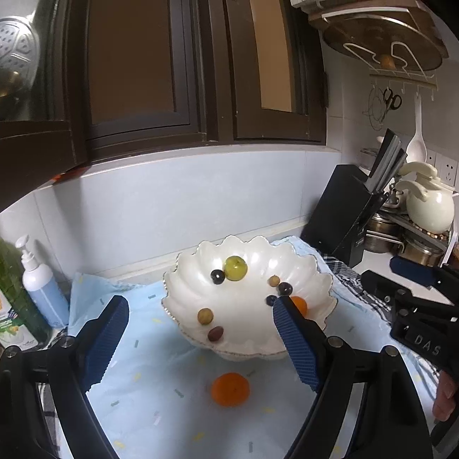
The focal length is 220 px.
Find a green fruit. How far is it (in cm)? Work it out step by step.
Position in the image: (235, 268)
Endpoints: (235, 255), (235, 280)
Span in the image = 280 − 255 = 25 px
Physical span ≈ 4.8 cm
Distance from the camera = focal length × physical span / span in the image = 220 × 4.8 / 25 = 42.2 cm
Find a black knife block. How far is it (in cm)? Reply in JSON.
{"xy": [345, 208], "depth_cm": 39.0}
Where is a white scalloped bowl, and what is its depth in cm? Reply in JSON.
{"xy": [237, 305], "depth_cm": 37.0}
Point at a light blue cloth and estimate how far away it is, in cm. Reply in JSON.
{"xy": [153, 405], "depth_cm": 21.6}
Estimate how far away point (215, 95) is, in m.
0.390
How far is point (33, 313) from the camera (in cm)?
27.5
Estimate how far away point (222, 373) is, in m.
0.259
